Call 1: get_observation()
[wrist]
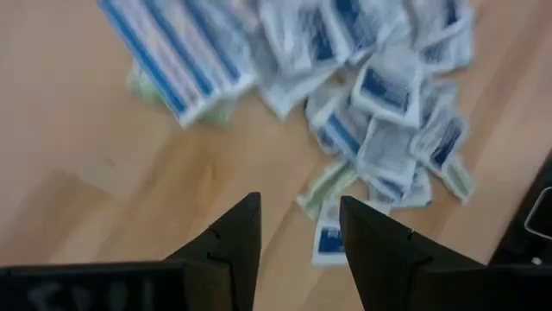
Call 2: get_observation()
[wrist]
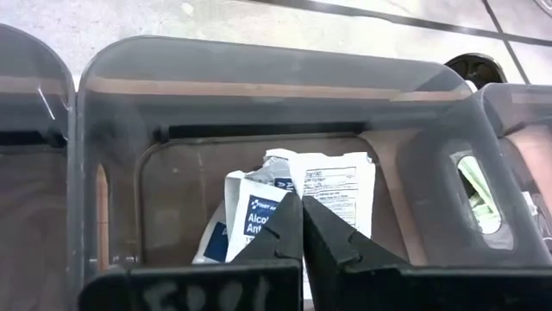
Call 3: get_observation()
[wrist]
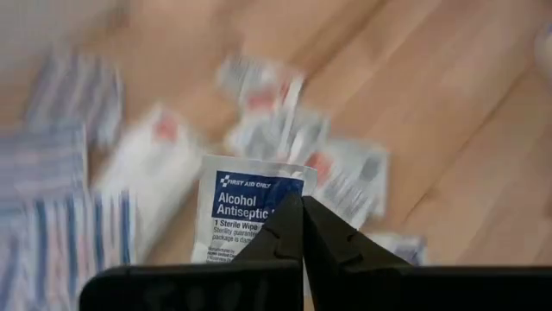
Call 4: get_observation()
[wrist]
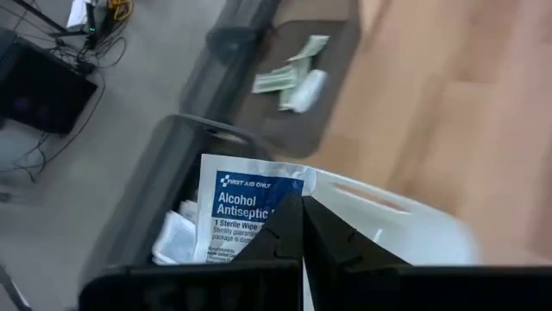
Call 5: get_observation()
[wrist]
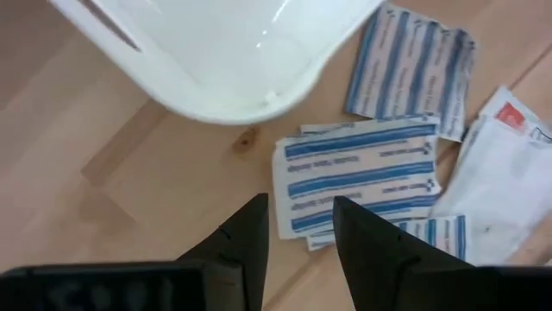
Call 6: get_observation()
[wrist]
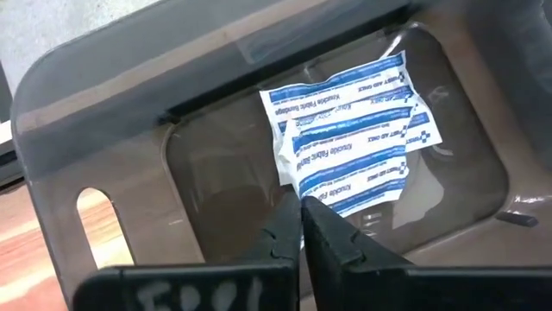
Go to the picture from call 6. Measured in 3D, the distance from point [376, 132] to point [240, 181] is 83 mm.
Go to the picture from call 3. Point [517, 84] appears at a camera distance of 236 mm.
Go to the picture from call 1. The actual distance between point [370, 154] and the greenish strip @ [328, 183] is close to 34 mm.
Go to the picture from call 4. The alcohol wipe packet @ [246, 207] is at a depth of 119 mm.
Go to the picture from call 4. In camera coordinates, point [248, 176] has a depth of 118 mm.
